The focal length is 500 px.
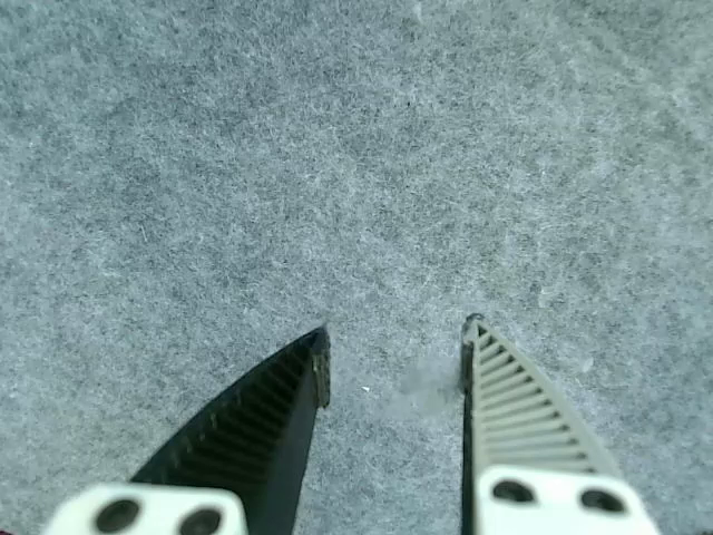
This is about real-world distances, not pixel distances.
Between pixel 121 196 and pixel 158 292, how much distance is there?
0.119 feet

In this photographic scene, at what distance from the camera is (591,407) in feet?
0.629

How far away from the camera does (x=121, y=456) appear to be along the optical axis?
0.206 m

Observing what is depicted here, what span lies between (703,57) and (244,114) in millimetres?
147

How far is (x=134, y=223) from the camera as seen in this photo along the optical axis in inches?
7.06

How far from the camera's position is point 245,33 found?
161mm

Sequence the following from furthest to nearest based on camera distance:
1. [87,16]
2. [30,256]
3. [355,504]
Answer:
[355,504], [30,256], [87,16]

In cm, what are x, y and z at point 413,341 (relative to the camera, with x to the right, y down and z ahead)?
(2.1, 2.7, 18.7)

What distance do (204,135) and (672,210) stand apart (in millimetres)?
160

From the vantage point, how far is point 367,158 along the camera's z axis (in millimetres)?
170

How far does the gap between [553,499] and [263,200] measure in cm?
13.3

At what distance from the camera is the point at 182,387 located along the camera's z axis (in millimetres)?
196

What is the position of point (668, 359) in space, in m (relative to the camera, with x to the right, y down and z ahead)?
(0.115, 0.033, 0.186)

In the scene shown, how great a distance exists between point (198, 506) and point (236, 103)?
5.15 inches

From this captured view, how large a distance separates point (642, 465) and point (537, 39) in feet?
0.538

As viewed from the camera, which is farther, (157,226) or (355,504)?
(355,504)

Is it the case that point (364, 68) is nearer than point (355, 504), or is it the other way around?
point (364, 68)

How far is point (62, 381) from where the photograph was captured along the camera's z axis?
0.197m

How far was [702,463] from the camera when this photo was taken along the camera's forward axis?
197mm

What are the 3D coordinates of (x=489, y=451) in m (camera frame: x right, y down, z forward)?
(0.022, 0.031, 0.085)

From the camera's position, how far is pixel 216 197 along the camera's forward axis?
0.176 meters

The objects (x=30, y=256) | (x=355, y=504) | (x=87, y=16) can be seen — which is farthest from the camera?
(x=355, y=504)
